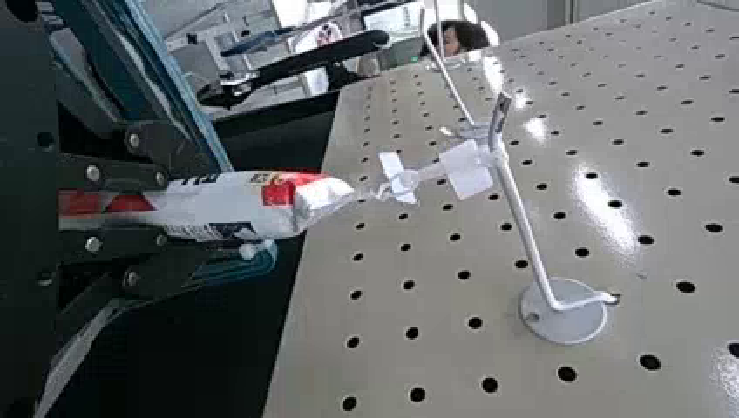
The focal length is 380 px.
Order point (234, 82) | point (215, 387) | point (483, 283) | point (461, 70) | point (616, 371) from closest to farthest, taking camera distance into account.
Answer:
point (616, 371)
point (483, 283)
point (215, 387)
point (234, 82)
point (461, 70)

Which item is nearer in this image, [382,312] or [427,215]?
[382,312]

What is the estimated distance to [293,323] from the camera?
199mm

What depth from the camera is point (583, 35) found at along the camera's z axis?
15.92 inches

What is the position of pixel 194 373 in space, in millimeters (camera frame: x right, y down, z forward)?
(-109, 100, 226)

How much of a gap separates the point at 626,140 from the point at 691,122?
40mm

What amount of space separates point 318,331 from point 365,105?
287mm

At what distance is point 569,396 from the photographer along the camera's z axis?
0.136 meters

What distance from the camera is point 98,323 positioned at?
8.62 inches

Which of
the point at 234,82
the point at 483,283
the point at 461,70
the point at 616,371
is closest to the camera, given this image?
the point at 616,371

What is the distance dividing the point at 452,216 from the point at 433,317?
7.2 cm

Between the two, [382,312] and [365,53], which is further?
[365,53]

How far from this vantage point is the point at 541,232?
201 millimetres

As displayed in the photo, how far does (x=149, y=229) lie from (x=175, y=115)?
0.257 feet

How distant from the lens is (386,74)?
48.9 cm

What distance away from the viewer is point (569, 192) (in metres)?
0.219

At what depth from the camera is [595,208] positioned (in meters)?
0.204

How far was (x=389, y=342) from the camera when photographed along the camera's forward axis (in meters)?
0.175

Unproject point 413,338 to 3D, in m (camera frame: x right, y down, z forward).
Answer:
(0.018, 0.060, 0.173)

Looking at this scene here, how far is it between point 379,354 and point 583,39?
39.9cm

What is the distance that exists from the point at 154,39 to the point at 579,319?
0.211m

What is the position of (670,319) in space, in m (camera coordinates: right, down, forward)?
(0.115, 0.044, 0.147)

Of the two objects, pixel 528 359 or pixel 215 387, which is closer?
pixel 528 359
